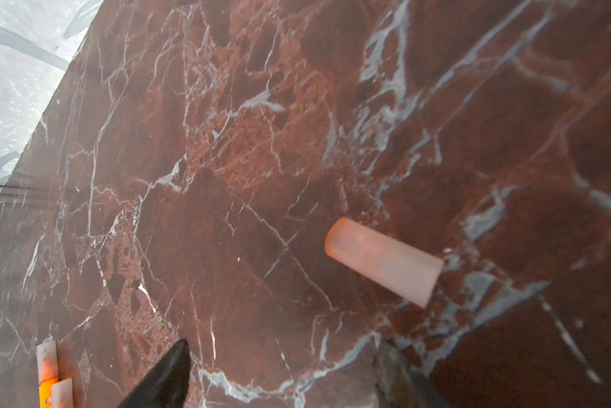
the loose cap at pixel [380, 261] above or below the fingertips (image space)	above
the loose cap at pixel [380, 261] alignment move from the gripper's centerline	38 mm right and 24 mm up
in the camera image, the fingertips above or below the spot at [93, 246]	below
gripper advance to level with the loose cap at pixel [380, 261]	17 mm
